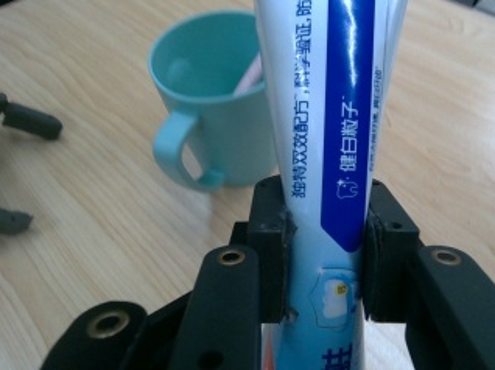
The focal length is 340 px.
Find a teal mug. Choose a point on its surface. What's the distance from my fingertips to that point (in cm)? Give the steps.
Where the fingertips would meet: pixel (314, 202), depth ≈ 11.2 cm
Teal mug: pixel (212, 106), depth ≈ 18.1 cm
Ahead = object depth - fingertip depth = 18.1 - 11.2 = 6.9 cm
Right of the fingertips ≈ -4.9 cm
Down from the fingertips ≈ -4.8 cm
Straight-line distance = √(ahead² + right² + down²) = √(6.9² + (-4.9)² + (-4.8)²) = 9.7 cm
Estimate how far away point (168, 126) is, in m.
0.184
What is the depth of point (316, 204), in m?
0.081
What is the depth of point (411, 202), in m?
0.257
